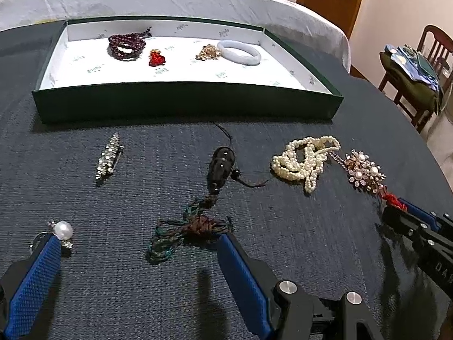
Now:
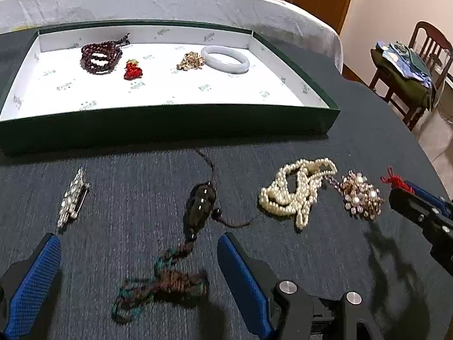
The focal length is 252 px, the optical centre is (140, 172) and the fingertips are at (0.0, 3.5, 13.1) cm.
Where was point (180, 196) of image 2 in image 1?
[203, 159]
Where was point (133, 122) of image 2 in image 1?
[162, 96]
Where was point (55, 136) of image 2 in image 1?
[92, 106]
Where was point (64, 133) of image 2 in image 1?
[101, 103]
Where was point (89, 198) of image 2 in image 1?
[123, 158]
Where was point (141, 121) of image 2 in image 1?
[169, 95]
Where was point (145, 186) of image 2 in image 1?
[172, 150]
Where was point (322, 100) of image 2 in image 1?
[327, 89]
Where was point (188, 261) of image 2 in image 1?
[212, 211]
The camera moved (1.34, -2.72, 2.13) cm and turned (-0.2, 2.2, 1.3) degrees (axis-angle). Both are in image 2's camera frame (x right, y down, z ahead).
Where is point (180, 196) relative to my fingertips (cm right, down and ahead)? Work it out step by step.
Match in image 1: (203, 159)
Lens distortion: small
Corrected for the turn = (203, 159) rotated by (0.2, -2.2, -1.3) degrees = (193, 157)
Shift in y = 157 − 196 = -39 px
Pixels from centre = 157 − 172 = -15 px
Depth = (focal length × move down − pixels from centre × move ahead) / shift = (252 × (-2.72) − (-15) × 2.13) / (-39) = (-685.44 − (-31.95)) / (-39) = -653.49 / (-39) = 16.8 cm
Right of the camera = (x − centre x) × depth / focal length = (180 − 140) × 16.8 / 252 = 2.7 cm
Down from the camera = (y − centre y) × depth / focal length = (196 − 172) × 16.8 / 252 = 1.6 cm
Offset = (right, down, depth) − fingertips = (2.7, 1.6, 16.8) − (0.0, 3.5, 13.1) = (2.7, -1.9, 3.7) cm
Between the fingers? no
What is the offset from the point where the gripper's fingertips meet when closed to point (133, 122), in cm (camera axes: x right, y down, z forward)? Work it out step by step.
Match in image 1: (162, 96)
Lens distortion: too large to triangulate
Depth by eye ≈ 17.4 cm
Right of the camera = (x − centre x) × depth / focal length = (133 − 140) × 17.4 / 252 = -0.5 cm
Down from the camera = (y − centre y) × depth / focal length = (122 − 172) × 17.4 / 252 = -3.5 cm
Offset = (right, down, depth) − fingertips = (-0.5, -3.5, 17.4) − (0.0, 3.5, 13.1) = (-0.5, -7.0, 4.3) cm
Between the fingers? no
